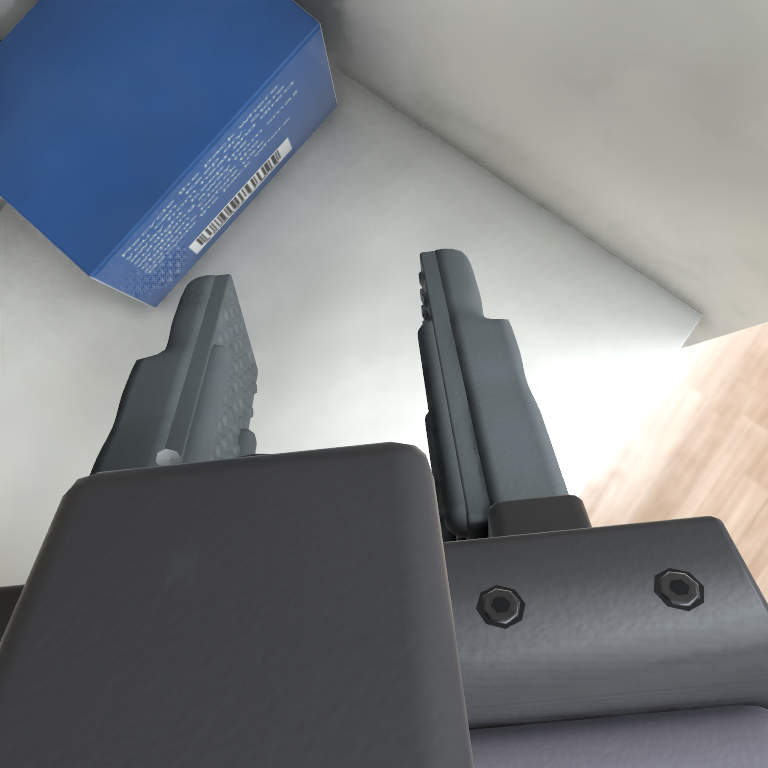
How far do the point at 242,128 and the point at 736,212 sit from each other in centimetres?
13.9

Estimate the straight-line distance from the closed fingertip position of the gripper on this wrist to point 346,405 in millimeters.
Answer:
85

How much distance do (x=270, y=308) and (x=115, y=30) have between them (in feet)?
0.315

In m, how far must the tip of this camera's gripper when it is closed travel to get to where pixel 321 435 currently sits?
0.088

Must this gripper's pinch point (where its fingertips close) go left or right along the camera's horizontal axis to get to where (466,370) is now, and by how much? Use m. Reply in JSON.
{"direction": "right", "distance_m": 0.025}

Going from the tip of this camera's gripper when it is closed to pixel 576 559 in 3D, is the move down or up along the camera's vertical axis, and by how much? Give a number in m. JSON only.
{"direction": "down", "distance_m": 0.035}

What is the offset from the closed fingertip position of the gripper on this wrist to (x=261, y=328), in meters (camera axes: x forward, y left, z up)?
(0.084, 0.032, 0.004)

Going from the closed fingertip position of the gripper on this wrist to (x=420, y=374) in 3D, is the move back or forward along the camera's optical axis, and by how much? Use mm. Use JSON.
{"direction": "forward", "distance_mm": 81}

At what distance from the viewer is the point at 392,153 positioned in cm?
24.4

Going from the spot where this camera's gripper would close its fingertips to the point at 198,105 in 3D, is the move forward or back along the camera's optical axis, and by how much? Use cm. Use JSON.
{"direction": "forward", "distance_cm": 3.9}

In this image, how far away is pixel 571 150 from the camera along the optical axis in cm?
19.5

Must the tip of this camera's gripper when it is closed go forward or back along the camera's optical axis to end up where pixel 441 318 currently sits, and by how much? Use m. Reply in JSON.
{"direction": "back", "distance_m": 0.031}

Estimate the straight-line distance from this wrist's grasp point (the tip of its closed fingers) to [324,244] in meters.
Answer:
0.093

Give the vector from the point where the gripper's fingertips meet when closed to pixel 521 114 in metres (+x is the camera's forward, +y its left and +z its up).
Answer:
(0.038, -0.051, 0.061)

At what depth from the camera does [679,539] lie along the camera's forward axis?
0.236 feet

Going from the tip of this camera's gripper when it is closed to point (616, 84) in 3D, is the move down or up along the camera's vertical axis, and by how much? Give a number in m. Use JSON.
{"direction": "up", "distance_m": 0.053}

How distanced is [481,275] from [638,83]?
3.78 inches

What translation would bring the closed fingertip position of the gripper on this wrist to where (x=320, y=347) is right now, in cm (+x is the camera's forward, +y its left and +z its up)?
(8.3, 1.1, -0.3)

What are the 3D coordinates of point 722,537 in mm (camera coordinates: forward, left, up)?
(71, -36, -16)

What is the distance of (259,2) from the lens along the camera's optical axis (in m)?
0.197
